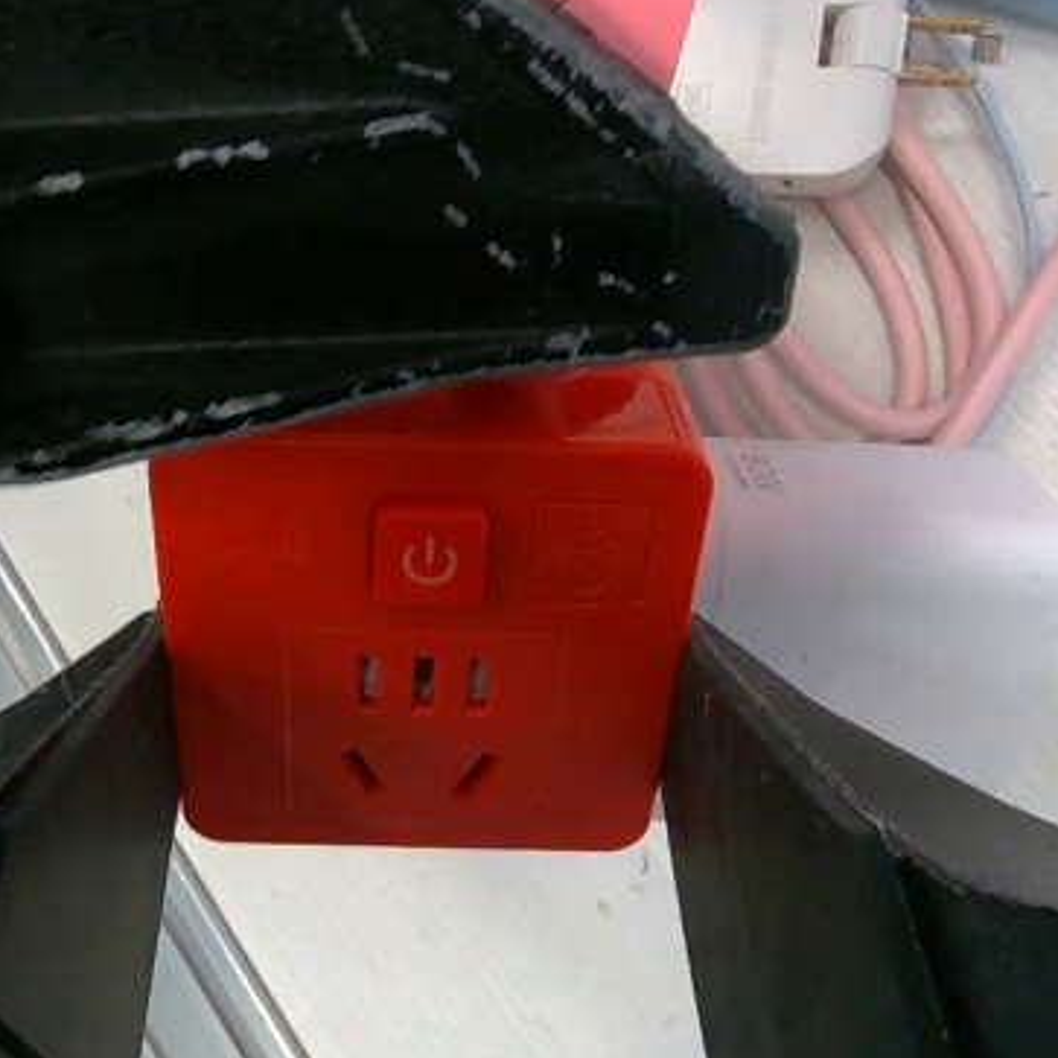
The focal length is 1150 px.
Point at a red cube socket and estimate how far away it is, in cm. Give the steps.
Pixel: (426, 601)
Opposite edges: (168, 646), (688, 601)
Size in the image = sqrt((688 - 168)**2 + (646 - 601)**2) = 522 px
Physical size ~ 5.7 cm
Depth = focal length * physical size / size in the image = 1150 * 5.7 / 522 = 12.6 cm
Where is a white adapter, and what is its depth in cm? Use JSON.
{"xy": [797, 45], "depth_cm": 26.0}
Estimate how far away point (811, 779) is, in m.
0.090
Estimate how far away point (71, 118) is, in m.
0.085
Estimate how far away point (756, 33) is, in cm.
26.3
